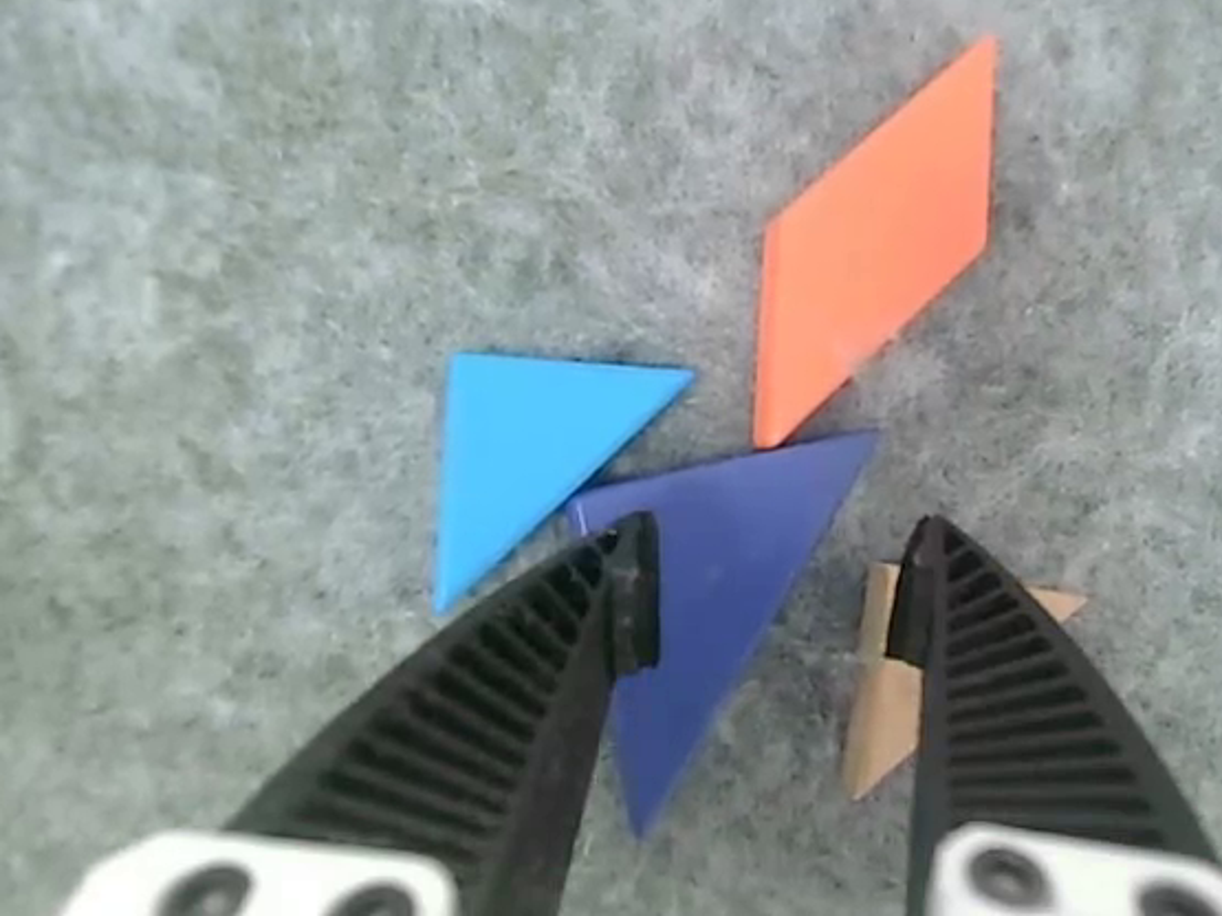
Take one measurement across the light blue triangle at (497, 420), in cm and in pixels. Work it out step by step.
Physical size ~ 2.4 cm
Edges: (447, 366), (568, 497)
Size in the image = sqrt((568 - 447)**2 + (497 - 366)**2) = 178 px
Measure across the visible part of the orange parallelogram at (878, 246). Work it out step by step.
Physical size ~ 2.6 cm
Edges: (816, 179), (930, 301)
Size in the image = sqrt((930 - 816)**2 + (301 - 179)**2) = 167 px
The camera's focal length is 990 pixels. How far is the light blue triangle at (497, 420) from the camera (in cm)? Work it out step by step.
Depth = focal length * physical size / size in the image = 990 * 2.4 / 178 = 13.3 cm
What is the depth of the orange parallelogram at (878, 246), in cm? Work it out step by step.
Depth = focal length * physical size / size in the image = 990 * 2.6 / 167 = 15.4 cm
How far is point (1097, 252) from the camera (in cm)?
17.2
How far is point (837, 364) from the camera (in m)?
0.15
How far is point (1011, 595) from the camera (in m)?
0.11
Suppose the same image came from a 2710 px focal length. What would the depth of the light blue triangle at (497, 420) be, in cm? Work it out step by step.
Depth = focal length * physical size / size in the image = 2710 * 2.4 / 178 = 36.5 cm
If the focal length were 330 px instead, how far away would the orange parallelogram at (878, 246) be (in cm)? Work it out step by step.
Depth = focal length * physical size / size in the image = 330 * 2.6 / 167 = 5.1 cm
